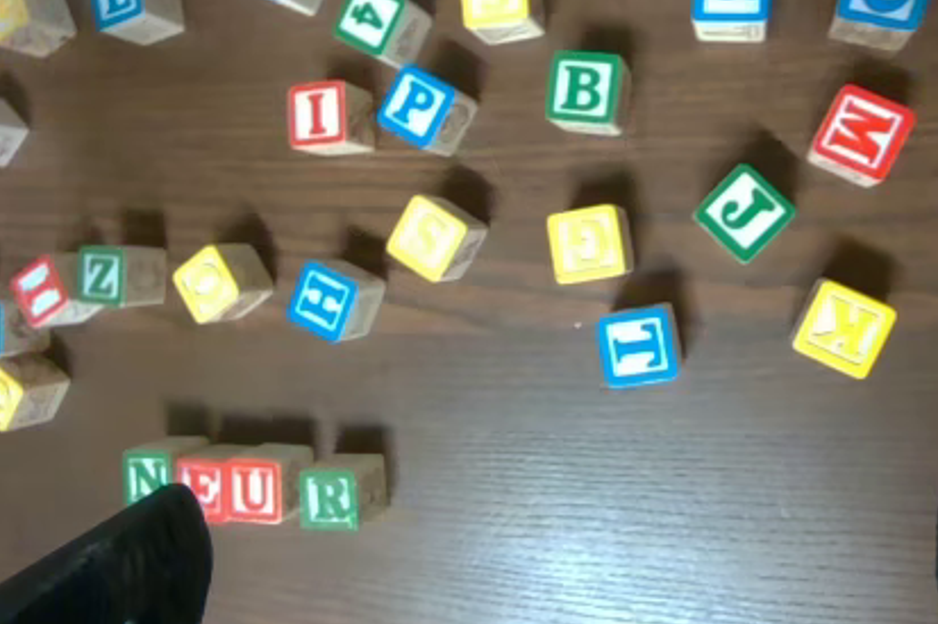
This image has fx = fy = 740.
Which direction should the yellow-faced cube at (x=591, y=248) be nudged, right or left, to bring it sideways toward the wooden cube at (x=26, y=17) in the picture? left
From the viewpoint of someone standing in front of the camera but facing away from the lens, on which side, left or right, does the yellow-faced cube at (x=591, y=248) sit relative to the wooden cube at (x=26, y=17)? right
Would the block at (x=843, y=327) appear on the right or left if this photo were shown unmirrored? right
